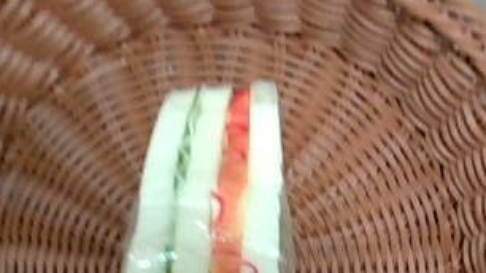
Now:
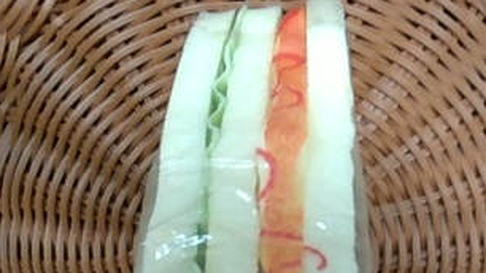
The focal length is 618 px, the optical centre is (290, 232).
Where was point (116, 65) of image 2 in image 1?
[104, 125]
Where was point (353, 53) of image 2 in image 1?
[286, 123]
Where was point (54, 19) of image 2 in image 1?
[56, 88]
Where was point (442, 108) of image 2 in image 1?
[354, 165]
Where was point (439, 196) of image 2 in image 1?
[351, 232]
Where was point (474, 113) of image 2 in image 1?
[378, 170]
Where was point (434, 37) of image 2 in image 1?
[348, 112]
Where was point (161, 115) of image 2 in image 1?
[138, 164]
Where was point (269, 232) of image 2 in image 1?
[218, 251]
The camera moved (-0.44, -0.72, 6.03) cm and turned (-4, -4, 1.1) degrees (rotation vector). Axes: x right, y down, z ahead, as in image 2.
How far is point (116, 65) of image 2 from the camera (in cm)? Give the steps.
In image 1: (104, 125)
Lens distortion: small
With the camera's turn undone = (104, 125) rotated by (4, 4, -1.1) degrees = (145, 86)
Disparity in x = 145 − 116 = 29 px
Pixels from centre = 145 − 290 = -145 px
Depth = (focal length × move right − pixels from centre × move ahead) ÷ disparity = (618 × (-0.44) − (-145) × 6.03) ÷ 29 = (-271.92 − (-874.35)) ÷ 29 = 602.43 ÷ 29 = 20.8 cm
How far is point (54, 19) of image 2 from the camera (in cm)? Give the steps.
In image 1: (56, 88)
Lens distortion: small
With the camera's turn undone = (56, 88) rotated by (4, 4, -1.1) degrees = (97, 50)
Disparity in x = 97 − 54 = 43 px
Pixels from centre = 97 − 290 = -193 px
Depth = (focal length × move right − pixels from centre × move ahead) ÷ disparity = (618 × (-0.44) − (-193) × 6.03) ÷ 43 = (-271.92 − (-1163.79)) ÷ 43 = 891.87 ÷ 43 = 20.7 cm
